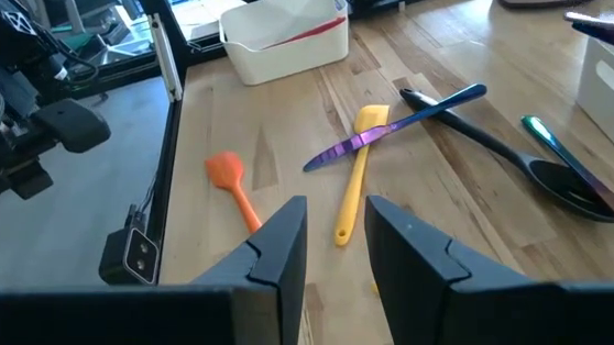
Side offset from my fingertips to the iridescent purple utensil at (x=474, y=91)? Answer in cm. right 18.2
Side offset from my fingertips to the yellow spatula at (x=372, y=115)? Answer in cm. right 7.1
Side offset from my fingertips to the orange spatula at (x=223, y=164)? Answer in cm. left 11.4
Side offset from my fingertips to the black ladle? Answer in cm. right 21.5
How far ahead of your fingertips is the iridescent purple utensil at (x=474, y=91), counting only the way the gripper faces? Answer in cm. 30.9
Could you estimate how far the orange spatula at (x=223, y=164) is from the camera? Answer in cm. 43.8
